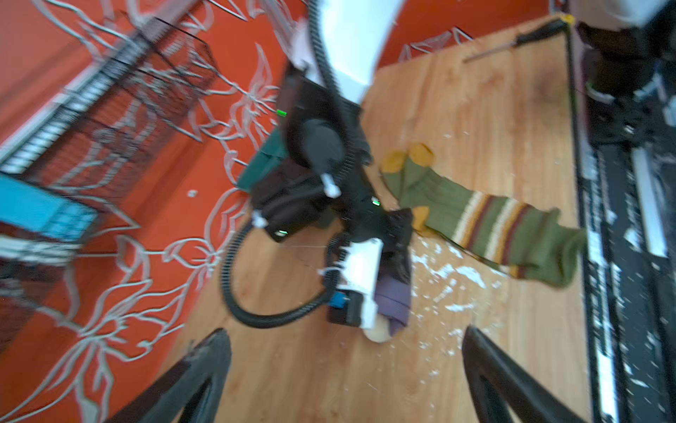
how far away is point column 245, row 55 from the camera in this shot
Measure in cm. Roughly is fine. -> 71 cm
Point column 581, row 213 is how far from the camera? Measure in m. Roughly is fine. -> 0.31 m
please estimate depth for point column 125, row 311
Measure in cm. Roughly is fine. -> 51 cm
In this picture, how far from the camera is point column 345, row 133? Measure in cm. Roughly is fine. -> 20 cm
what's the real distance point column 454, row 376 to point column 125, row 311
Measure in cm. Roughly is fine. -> 65 cm
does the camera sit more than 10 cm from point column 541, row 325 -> yes
